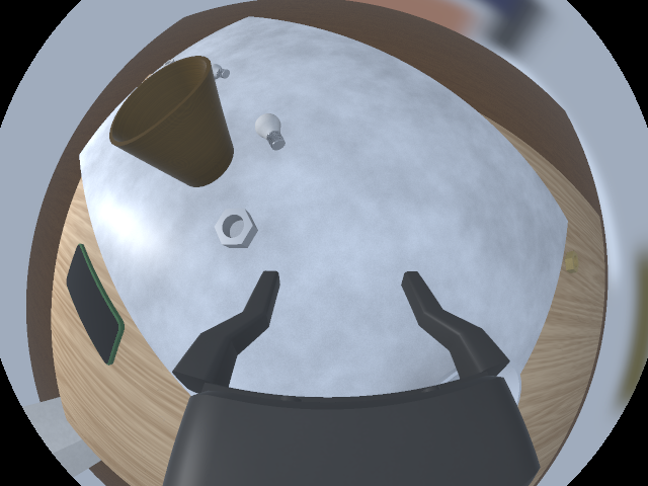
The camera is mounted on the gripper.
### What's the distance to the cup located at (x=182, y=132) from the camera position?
9.1 cm

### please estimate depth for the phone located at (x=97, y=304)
12.4 cm

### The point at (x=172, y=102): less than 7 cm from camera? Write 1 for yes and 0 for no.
0

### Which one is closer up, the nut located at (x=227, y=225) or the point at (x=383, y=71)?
the nut located at (x=227, y=225)

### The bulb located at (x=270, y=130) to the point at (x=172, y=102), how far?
9.1 cm

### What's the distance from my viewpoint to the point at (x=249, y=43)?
21.1 cm

